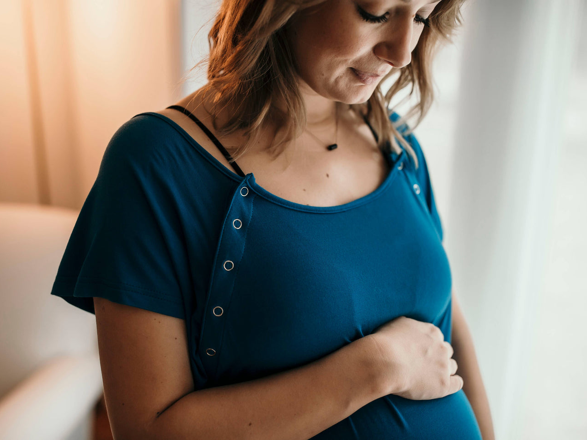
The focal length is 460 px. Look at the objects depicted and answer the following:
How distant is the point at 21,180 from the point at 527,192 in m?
1.70

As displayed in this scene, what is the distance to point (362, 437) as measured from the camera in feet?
2.41

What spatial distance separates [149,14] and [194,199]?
106 cm

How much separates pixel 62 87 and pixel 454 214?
1459 mm

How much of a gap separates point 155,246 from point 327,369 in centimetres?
31

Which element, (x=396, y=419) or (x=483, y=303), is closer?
(x=396, y=419)

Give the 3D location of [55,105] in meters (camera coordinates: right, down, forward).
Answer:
(-0.89, -0.43, 1.69)

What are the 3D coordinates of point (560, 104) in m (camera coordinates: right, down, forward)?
(0.71, -0.31, 1.25)

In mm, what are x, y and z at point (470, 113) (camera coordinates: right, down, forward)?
(503, -303, 1331)

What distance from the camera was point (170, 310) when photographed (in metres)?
0.64

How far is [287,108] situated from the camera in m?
0.78

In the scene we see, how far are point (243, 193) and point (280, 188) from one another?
85mm

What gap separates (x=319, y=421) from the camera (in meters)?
0.68

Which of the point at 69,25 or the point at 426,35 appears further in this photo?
the point at 69,25

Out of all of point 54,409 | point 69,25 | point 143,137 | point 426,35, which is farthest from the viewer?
point 69,25

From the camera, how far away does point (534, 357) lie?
1415mm

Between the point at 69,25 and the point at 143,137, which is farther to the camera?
the point at 69,25

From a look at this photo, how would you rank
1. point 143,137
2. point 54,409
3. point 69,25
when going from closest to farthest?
point 143,137 → point 54,409 → point 69,25

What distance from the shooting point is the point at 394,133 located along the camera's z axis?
101cm

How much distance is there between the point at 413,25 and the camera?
2.38ft

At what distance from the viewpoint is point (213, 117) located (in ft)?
2.50

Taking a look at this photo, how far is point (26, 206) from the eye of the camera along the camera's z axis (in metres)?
1.44

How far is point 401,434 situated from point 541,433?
948 millimetres
